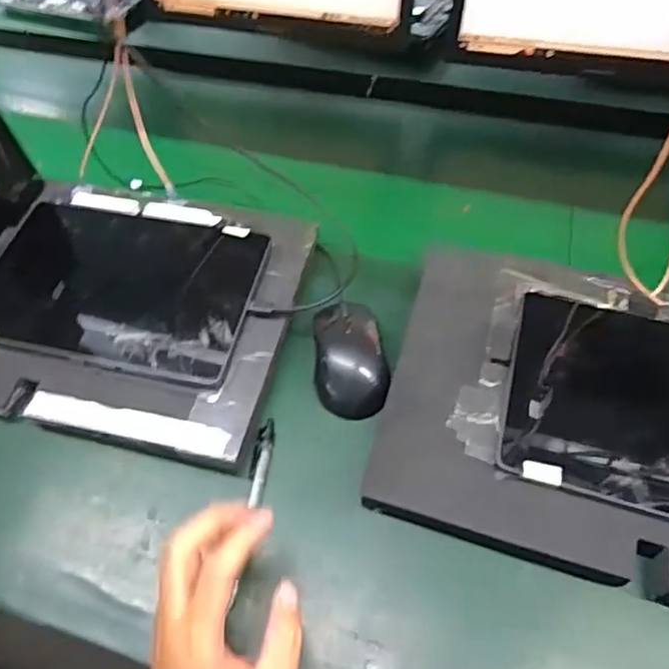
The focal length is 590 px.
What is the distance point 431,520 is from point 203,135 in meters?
0.601

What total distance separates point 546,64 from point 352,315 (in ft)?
1.418

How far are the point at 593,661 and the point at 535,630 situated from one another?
0.037 metres

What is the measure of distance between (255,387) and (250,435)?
4.0cm

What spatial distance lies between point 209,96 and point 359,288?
0.401m

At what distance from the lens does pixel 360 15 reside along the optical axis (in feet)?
2.342

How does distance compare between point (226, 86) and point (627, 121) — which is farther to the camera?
point (226, 86)

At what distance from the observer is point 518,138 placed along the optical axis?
763mm

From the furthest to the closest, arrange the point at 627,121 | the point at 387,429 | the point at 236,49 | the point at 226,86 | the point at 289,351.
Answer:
the point at 236,49 → the point at 226,86 → the point at 627,121 → the point at 289,351 → the point at 387,429

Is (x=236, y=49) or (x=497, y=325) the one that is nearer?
(x=497, y=325)

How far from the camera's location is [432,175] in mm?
844

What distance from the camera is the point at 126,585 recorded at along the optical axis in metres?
0.417

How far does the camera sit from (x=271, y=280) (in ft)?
1.787

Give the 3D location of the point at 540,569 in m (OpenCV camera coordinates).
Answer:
(0.142, 0.163, 0.432)

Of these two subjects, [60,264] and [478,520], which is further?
[60,264]

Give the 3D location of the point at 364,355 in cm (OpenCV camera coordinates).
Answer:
(2.3, 1.7, 50.8)

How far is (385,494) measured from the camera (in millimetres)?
447

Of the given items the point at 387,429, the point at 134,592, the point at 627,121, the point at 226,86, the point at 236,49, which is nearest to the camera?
the point at 134,592

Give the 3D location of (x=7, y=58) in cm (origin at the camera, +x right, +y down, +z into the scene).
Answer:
(-56.2, -47.4, 95.1)

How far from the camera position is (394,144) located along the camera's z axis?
83.5cm

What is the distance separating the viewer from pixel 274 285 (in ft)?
1.783

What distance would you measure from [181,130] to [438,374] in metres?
0.521

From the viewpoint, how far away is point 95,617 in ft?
1.326
